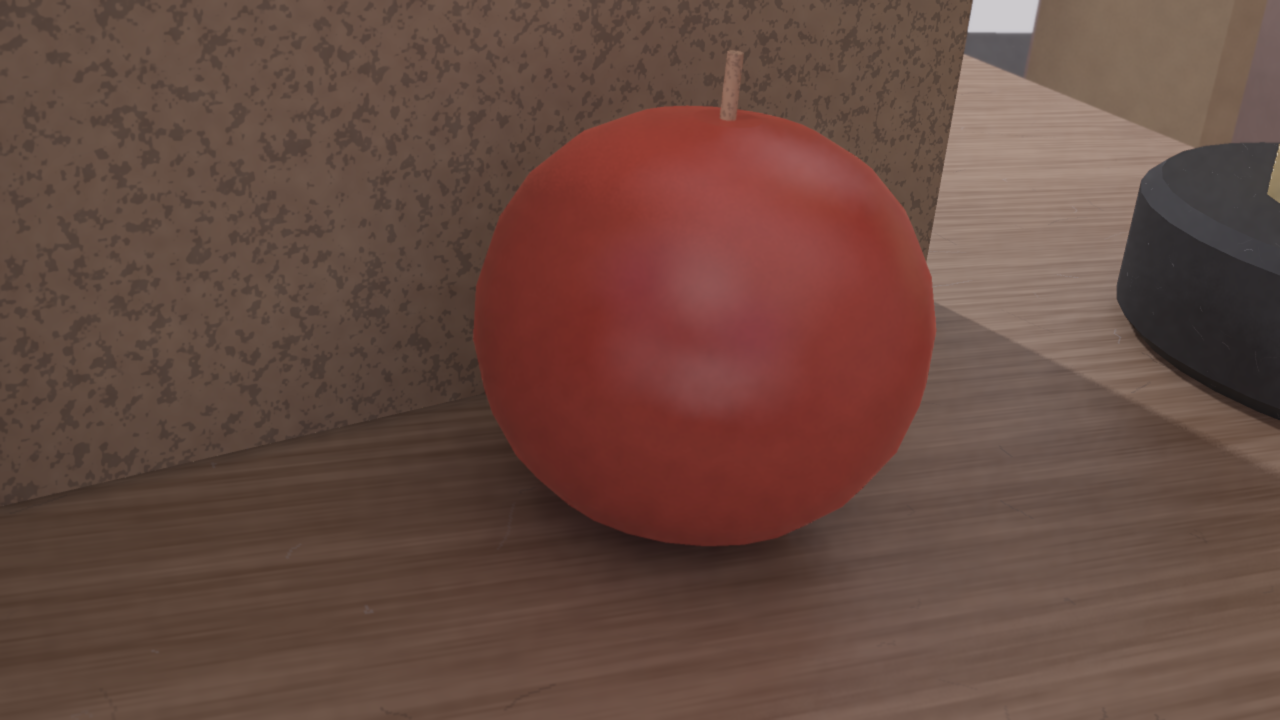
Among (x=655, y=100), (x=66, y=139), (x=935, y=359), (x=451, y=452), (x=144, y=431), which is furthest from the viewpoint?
(x=935, y=359)

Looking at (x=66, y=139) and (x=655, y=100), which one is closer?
(x=66, y=139)

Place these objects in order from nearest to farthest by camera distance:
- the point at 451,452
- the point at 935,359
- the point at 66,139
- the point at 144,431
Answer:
the point at 66,139 → the point at 144,431 → the point at 451,452 → the point at 935,359

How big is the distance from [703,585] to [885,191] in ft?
0.220

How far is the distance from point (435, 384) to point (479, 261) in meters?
0.025

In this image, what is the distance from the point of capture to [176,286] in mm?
242

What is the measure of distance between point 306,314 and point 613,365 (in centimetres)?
7.2

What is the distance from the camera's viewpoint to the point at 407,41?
25.3 cm

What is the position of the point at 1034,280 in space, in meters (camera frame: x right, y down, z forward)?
(0.101, -0.020, 0.388)

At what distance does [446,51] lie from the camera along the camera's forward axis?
0.848 feet

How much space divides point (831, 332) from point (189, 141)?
0.103 metres

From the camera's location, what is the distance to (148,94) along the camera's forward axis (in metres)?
0.228

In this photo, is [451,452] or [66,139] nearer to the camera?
[66,139]

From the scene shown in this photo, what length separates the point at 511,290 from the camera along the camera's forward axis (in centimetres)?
22.5

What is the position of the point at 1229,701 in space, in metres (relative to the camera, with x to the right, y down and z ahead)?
(0.086, 0.050, 0.221)

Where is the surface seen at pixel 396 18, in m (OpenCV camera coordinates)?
(-0.040, -0.056, 0.250)

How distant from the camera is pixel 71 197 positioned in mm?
226

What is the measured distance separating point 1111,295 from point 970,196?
8.0cm

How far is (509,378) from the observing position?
22.6 cm

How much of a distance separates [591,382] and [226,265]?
0.071 meters

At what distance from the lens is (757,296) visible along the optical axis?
210 mm

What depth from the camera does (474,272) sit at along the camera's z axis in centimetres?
28.0

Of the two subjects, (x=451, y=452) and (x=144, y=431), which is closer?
(x=144, y=431)
